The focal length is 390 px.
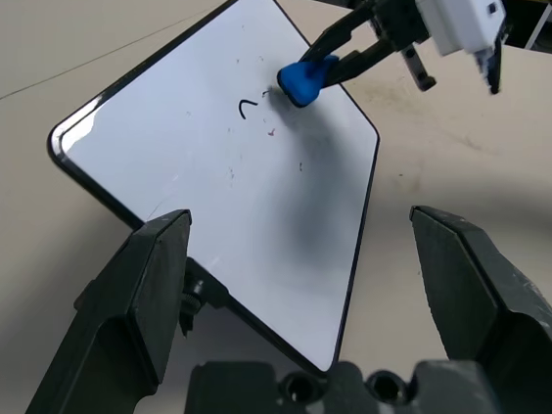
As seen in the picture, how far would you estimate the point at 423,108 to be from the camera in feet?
0.664

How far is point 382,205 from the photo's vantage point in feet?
0.493

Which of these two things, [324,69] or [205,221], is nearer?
[205,221]

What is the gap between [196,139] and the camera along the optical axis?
92mm

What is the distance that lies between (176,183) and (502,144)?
16.7 centimetres

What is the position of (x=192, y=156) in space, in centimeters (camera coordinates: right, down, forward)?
(-1.9, -1.2, 8.9)

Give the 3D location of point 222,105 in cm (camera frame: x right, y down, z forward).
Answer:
(-1.4, -2.7, 10.4)

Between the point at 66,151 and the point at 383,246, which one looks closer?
the point at 66,151

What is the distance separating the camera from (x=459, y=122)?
0.195 meters

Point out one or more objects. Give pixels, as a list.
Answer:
- black stroke [241,104]

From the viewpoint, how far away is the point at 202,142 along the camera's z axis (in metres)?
0.093

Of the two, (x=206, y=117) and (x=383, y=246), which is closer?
(x=206, y=117)

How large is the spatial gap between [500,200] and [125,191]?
14.7cm

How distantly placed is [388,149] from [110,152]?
0.433ft

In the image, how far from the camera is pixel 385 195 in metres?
0.154

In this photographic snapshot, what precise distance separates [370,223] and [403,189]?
0.084 feet

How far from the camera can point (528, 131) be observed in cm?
19.6

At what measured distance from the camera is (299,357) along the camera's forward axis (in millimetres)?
90
